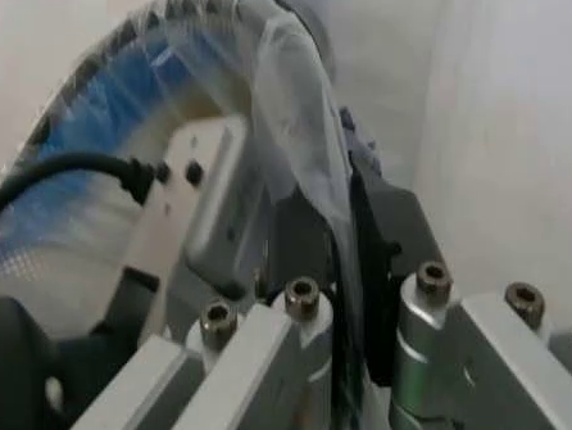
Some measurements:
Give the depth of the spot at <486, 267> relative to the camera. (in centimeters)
40.2
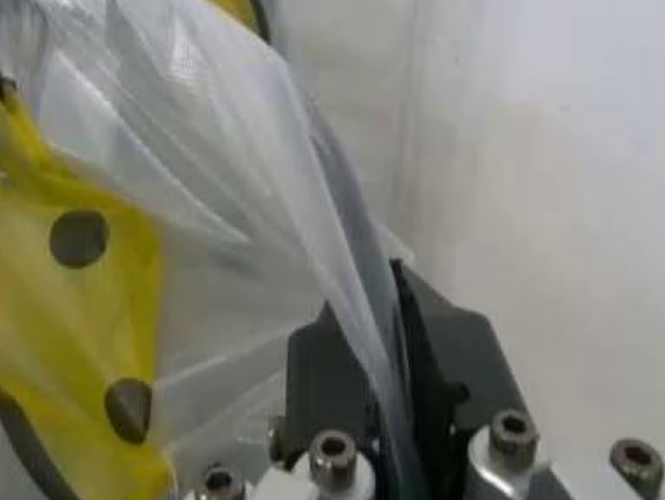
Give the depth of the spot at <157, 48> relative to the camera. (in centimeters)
14.9
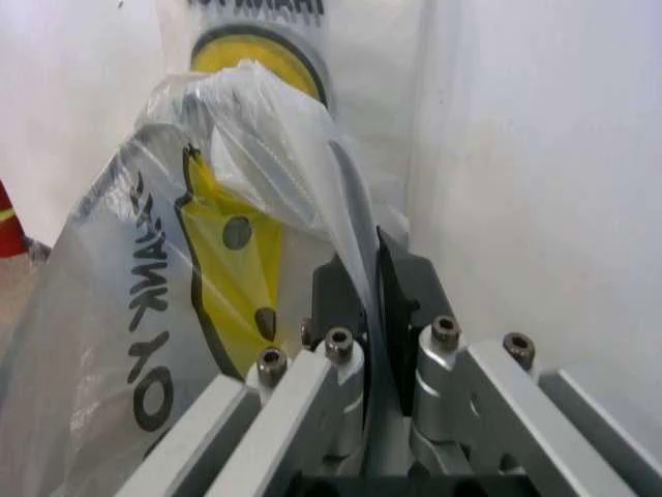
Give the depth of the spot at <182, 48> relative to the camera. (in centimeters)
33.4
